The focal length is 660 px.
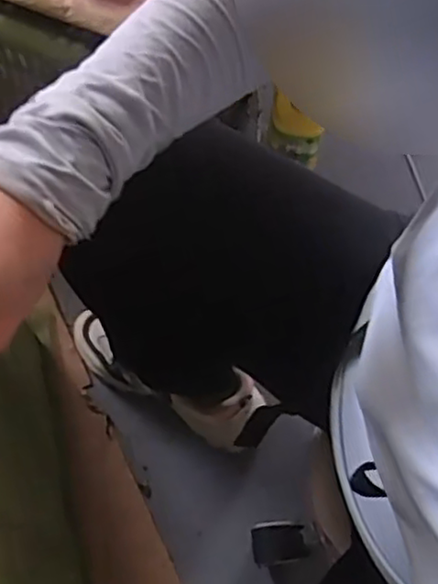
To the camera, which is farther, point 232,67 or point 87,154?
point 232,67

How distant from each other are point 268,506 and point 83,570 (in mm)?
223

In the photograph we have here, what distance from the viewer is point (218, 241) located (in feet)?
2.223

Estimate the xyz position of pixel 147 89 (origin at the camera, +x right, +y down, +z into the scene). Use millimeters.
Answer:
(-33, -93, 295)

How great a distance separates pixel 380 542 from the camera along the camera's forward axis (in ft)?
1.391

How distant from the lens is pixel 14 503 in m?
0.775

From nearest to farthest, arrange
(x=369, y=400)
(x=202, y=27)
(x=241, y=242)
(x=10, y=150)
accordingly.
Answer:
1. (x=10, y=150)
2. (x=202, y=27)
3. (x=369, y=400)
4. (x=241, y=242)

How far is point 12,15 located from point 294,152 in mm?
382

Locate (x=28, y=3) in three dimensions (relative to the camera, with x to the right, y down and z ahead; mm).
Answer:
(-192, -292, 639)

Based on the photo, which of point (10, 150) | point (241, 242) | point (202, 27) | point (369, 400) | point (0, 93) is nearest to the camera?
point (10, 150)

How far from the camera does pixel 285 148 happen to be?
0.850m

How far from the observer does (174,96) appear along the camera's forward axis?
12.19 inches

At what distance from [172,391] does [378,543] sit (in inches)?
13.74

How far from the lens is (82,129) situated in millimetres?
278

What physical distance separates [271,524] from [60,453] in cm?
26.4

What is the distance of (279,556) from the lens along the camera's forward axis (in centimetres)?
72.6

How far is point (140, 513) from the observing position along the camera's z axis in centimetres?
80.4

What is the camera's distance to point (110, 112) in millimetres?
287

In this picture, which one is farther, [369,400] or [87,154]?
[369,400]

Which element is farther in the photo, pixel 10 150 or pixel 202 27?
pixel 202 27

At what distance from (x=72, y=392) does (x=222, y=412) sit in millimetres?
204

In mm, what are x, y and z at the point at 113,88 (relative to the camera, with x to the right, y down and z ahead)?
(-48, -92, 290)

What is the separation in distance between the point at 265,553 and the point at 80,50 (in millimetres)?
570
